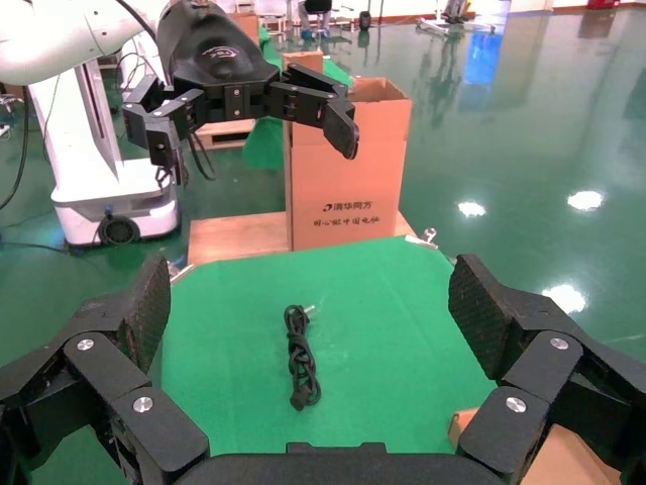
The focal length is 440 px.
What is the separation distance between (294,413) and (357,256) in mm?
419

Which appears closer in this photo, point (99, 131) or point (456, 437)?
point (456, 437)

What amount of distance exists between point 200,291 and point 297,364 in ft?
0.904

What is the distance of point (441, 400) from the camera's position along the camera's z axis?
26.60 inches

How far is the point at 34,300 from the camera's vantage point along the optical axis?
1.684m

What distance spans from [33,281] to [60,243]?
29.1cm

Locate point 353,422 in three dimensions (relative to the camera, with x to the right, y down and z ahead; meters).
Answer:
(0.043, 0.260, 0.638)

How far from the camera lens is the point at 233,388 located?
0.676m

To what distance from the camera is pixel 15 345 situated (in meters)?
1.492

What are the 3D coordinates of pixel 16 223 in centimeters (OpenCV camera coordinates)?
(-160.0, -9.8, 215.6)

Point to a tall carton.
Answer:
(348, 162)

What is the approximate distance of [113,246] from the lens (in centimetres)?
200.2

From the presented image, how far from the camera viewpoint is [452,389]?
2.273ft

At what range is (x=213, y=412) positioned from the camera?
640 mm

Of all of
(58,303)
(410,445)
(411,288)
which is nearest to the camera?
(410,445)

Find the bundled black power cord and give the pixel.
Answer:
(301, 356)

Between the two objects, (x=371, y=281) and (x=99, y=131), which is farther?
(x=99, y=131)

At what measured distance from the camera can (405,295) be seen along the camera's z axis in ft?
2.861

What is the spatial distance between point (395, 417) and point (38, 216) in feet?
7.486
